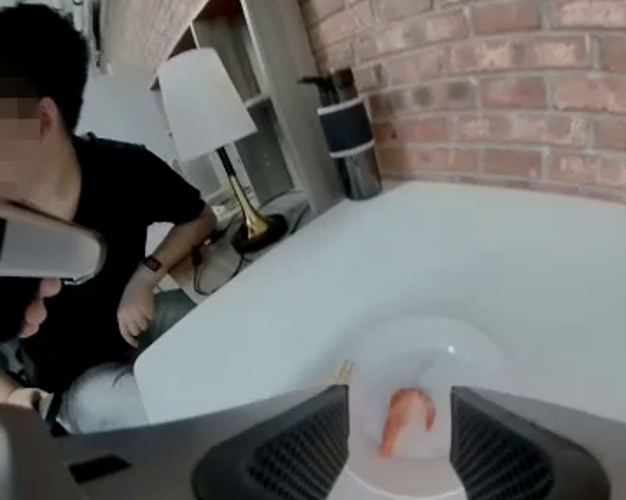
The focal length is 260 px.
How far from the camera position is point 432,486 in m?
0.117

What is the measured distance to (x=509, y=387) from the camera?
14.2cm

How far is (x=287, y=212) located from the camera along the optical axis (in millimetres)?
670

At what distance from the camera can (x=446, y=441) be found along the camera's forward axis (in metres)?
0.139

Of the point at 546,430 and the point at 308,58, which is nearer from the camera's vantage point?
the point at 546,430

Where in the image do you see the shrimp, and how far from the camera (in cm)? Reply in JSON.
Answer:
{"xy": [401, 416], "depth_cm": 16.4}

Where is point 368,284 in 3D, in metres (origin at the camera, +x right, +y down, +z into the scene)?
(0.065, 0.041, 0.314)

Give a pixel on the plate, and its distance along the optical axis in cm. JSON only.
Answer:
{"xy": [434, 340], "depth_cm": 20.4}

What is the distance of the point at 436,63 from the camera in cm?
36.7

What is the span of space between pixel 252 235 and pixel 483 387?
502 mm

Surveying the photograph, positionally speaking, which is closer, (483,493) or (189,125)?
(483,493)

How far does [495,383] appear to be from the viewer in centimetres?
15.0

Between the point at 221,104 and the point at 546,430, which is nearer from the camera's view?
the point at 546,430

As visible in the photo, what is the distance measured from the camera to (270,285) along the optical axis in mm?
388

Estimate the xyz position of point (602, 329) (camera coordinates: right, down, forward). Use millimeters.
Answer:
(243, 70, 133)

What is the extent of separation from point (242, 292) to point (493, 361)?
0.341 m

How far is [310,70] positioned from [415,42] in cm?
24.6

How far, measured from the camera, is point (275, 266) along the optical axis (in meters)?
0.431

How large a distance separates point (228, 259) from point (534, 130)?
0.614 m
